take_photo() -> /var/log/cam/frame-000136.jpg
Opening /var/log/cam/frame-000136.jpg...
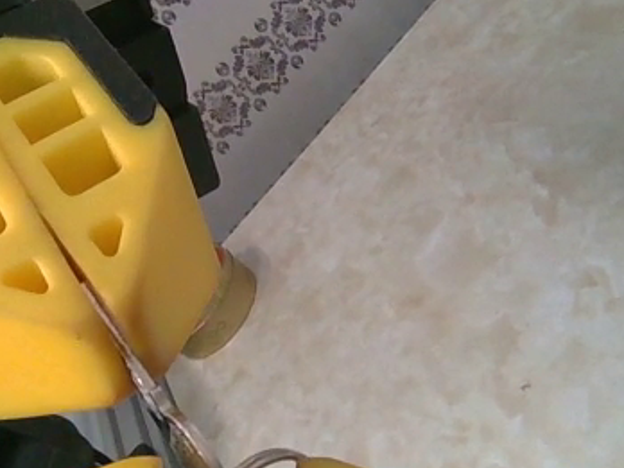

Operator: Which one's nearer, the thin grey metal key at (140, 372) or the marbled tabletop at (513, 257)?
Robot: It's the thin grey metal key.
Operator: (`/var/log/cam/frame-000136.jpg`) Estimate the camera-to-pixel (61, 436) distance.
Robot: Maybe 44 cm.
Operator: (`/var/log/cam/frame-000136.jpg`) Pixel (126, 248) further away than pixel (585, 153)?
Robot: no
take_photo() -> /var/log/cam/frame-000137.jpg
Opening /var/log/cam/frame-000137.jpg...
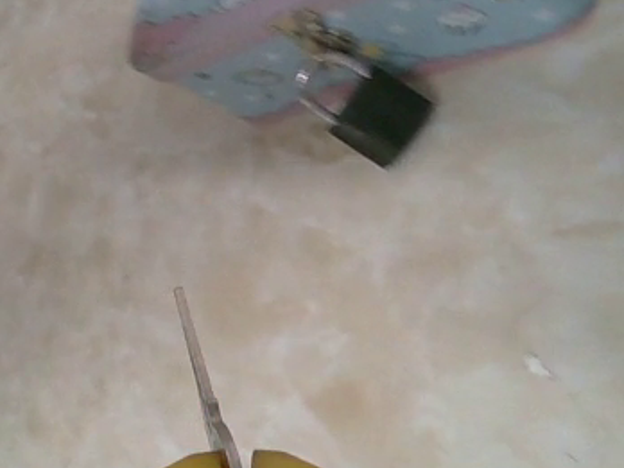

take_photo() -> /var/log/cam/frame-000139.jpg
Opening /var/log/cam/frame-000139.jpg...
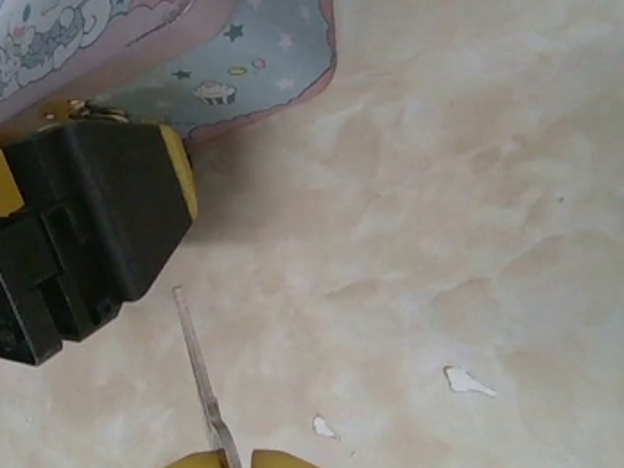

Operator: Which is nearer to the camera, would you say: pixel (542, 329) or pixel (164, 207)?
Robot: Pixel (542, 329) is the nearer one.
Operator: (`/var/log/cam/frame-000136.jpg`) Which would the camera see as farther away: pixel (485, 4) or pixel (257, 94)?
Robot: Farther: pixel (257, 94)
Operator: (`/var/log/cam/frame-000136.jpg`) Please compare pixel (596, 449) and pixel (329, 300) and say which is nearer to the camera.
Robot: Going with pixel (596, 449).
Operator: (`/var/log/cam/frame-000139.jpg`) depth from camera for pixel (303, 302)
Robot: 26 cm or so.
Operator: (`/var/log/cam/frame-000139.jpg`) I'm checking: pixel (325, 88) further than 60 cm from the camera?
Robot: no
